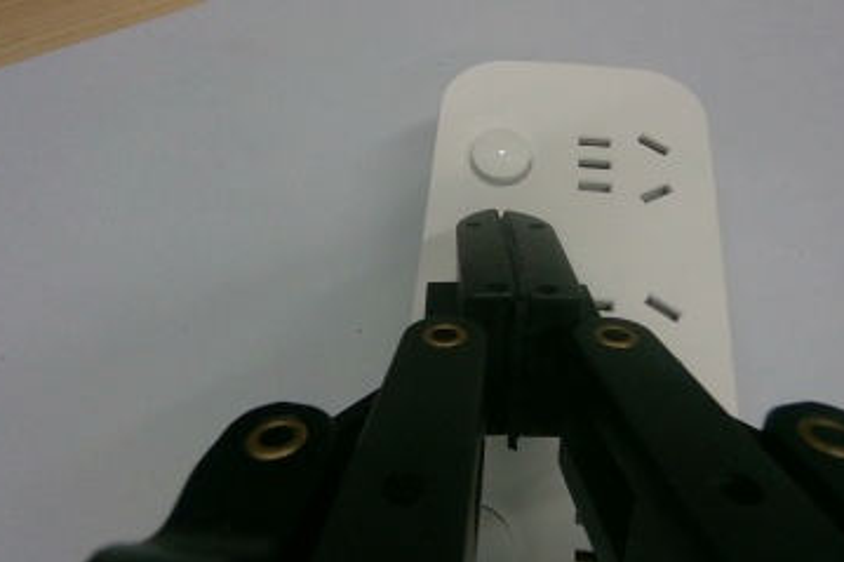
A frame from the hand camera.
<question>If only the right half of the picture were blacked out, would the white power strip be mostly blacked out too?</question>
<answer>Yes.</answer>
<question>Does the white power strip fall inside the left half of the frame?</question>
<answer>No.</answer>
